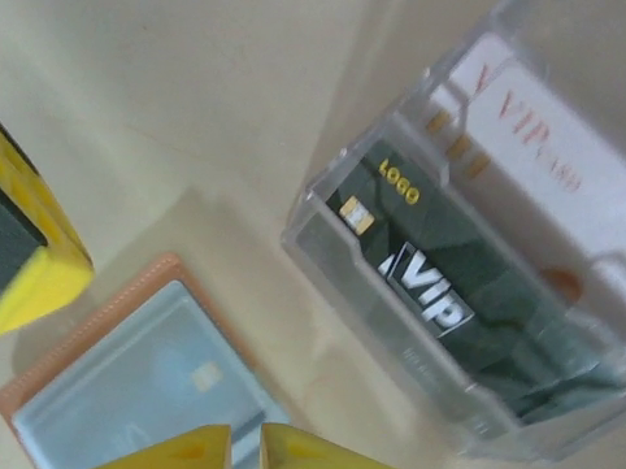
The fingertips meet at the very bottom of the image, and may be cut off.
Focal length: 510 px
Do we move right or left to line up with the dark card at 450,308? Right, I think.
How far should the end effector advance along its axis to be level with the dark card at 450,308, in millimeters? The dark card at 450,308: 65 mm.
